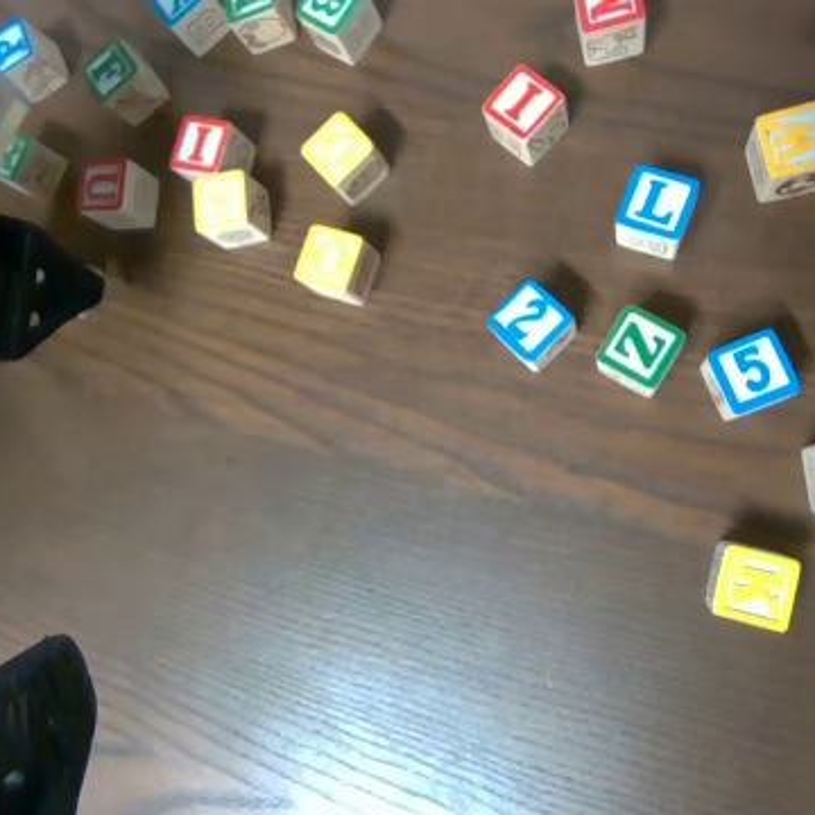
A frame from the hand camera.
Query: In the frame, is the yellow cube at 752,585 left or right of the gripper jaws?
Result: Right.
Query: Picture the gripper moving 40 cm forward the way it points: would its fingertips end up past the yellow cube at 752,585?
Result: Yep.
